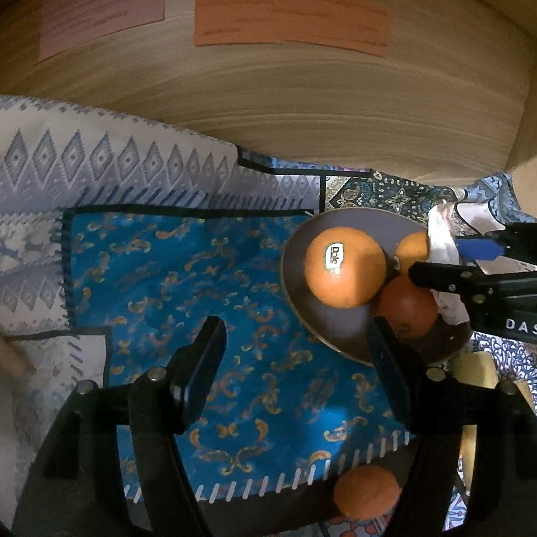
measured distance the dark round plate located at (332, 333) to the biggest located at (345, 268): 2 inches
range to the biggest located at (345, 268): 7 inches
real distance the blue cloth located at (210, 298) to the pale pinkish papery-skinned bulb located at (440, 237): 7 inches
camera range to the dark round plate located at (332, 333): 7 inches
